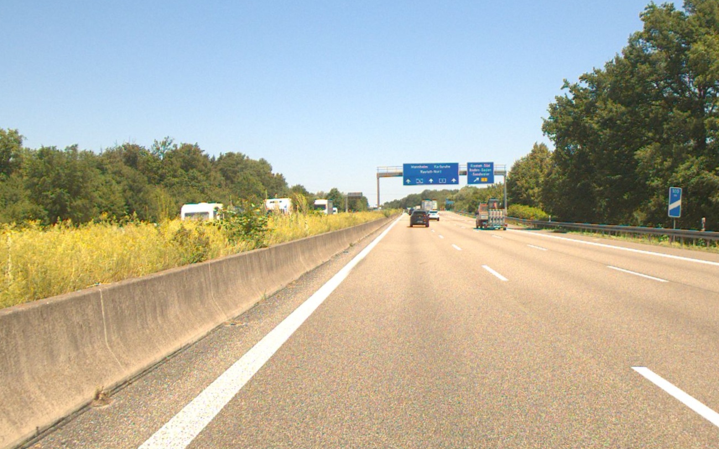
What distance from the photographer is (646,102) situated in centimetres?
7228

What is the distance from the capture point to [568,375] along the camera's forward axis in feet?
27.7

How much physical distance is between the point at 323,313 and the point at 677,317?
5.36 m

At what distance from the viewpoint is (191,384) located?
8.16 metres

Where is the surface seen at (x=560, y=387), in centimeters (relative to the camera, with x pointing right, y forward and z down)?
(178, 782, 139)

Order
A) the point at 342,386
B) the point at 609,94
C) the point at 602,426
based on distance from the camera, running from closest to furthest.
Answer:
1. the point at 602,426
2. the point at 342,386
3. the point at 609,94

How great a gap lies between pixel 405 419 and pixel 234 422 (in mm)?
1265

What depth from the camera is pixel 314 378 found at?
8393 millimetres

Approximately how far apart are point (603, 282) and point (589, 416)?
13565mm

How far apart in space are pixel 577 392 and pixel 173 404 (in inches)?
132

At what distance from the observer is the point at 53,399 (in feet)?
21.6

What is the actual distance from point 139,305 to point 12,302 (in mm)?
2336

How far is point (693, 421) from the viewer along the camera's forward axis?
6497 mm

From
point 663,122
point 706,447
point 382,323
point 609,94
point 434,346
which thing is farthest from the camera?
point 609,94

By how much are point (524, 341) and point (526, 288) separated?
7.90 m

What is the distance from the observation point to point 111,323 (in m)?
8.23

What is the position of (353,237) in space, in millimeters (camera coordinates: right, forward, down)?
(-261, 44841, 605)

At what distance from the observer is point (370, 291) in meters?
17.7

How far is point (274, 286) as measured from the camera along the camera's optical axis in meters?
16.9

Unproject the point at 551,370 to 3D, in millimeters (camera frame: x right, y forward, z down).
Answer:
(1890, 8723, 1378)

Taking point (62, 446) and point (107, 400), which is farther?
point (107, 400)

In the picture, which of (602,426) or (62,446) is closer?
(62,446)
